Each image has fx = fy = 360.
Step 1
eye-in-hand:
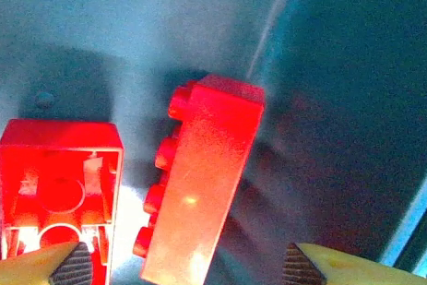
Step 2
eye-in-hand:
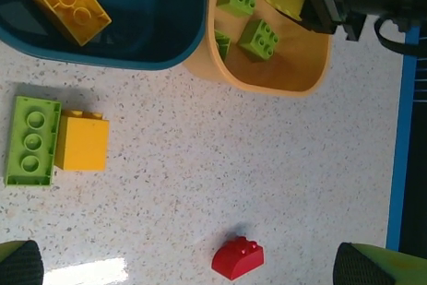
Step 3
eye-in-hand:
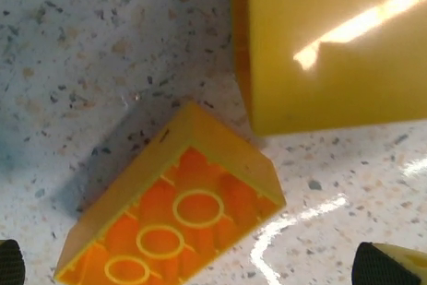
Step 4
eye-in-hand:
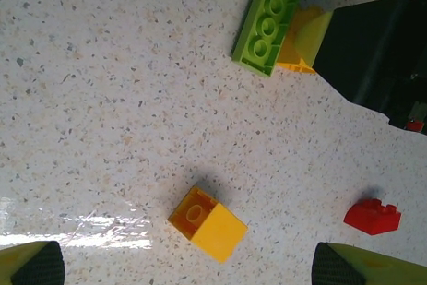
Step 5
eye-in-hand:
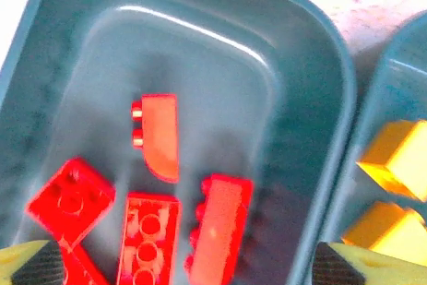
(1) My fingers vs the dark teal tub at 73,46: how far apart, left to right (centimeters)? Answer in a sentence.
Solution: Measured left/right from the fingertips, the dark teal tub at 73,46 sits 7.0cm to the left.
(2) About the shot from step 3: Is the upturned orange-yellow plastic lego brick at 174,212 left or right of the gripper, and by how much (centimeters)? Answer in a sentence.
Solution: The horizontal offset in the image from the tool tip to the upturned orange-yellow plastic lego brick at 174,212 is 0.3cm to the left.
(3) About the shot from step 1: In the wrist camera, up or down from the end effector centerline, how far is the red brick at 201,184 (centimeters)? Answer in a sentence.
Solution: In tool coordinates, the vertical delta from the gripper's pointing axis to the red brick at 201,184 is 1.3cm up.
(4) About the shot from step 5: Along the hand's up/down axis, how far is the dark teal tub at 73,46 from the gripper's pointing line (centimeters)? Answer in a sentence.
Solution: To bring the jaws onto the dark teal tub at 73,46 vertically in the wrist view, the gripper should travel 1.9cm up.
